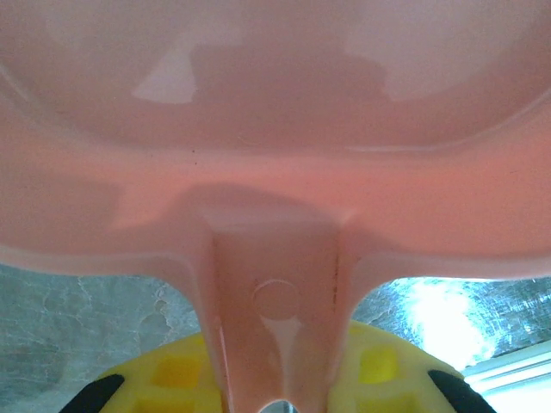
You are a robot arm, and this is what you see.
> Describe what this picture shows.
A glossy salmon-pink plastic object with a wide, shallow body and a narrow handle is seen close up over a shiny grey surface, with yellow and black gripper fingers at the bottom.
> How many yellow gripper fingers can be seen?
Two yellow gripper fingers can be seen.
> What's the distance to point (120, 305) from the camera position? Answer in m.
0.162 m
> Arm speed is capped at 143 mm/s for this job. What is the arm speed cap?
143 mm/s
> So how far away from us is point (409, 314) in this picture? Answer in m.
0.179 m
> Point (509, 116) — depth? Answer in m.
0.071 m
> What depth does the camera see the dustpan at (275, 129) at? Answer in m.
0.077 m
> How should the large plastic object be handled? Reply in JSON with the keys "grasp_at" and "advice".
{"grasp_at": "the narrow handle", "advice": "Grip the handle firmly from both sides and keep the wide part level while lifting."}
